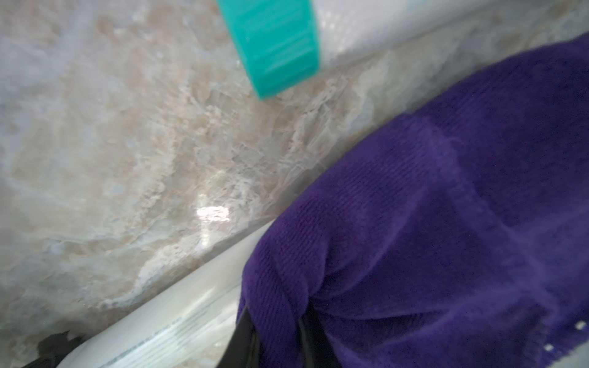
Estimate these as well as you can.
Q: From where this photo was taken, how far away is the spot at pixel (67, 356), in cm? A rough figure will do.
A: About 12 centimeters
Q: I want the one farther from the camera, the spot at pixel (287, 167) or the spot at pixel (71, 296).
A: The spot at pixel (71, 296)
Q: What is the depth value of the spot at pixel (210, 229), in cm? A rough figure will do.
A: About 10 centimeters
Q: What is the depth value of the spot at pixel (257, 116), in cm? A rough figure will do.
A: About 8 centimeters
